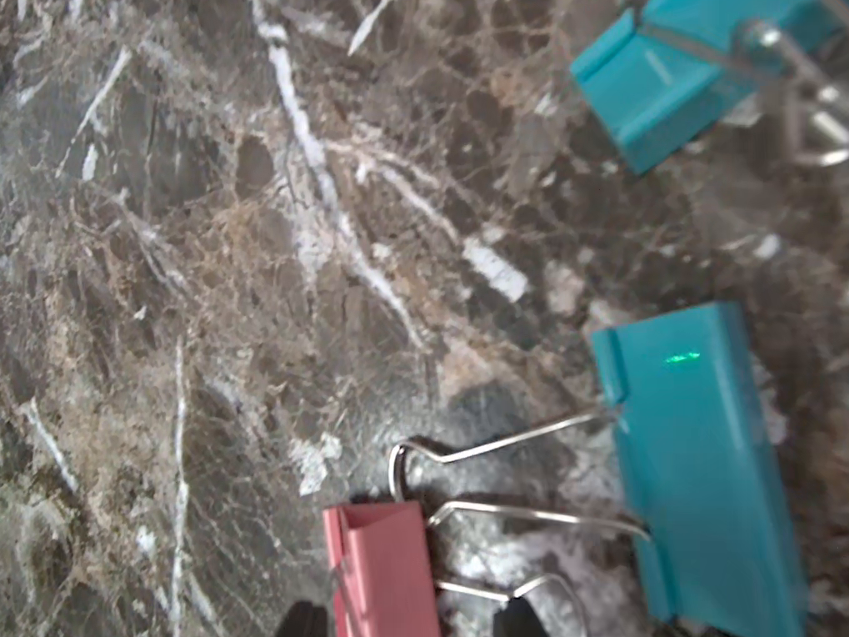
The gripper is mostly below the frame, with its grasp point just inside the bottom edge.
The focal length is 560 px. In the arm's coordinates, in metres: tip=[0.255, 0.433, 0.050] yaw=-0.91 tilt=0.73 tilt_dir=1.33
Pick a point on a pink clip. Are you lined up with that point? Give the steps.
Pink clip: at (391, 635)
Where the gripper would land if lowered vertically: (484, 566)
Offset right in the image ~ -0.016 m
Offset up in the image ~ -0.012 m
Image right, in the arm's axes = (cos(yaw), sin(yaw)) = (cos(-0.91), sin(-0.91)) = (0.614, -0.790)
Image up, in the arm's axes = (-sin(yaw), cos(yaw)) = (0.790, 0.614)
Move = offset right * image right + offset up * image up = -0.016 * (0.614, -0.790) + (-0.012) * (0.790, 0.614) = (-0.019, 0.005) m
Goal = tip + move = (0.255, 0.433) + (-0.019, 0.005) = (0.236, 0.438) m
Length of the move = sqrt((-0.019)**2 + 0.005**2) = 0.01965 m
Lined up (within 0.02 m)? 0.01965 < 0.02, so yes
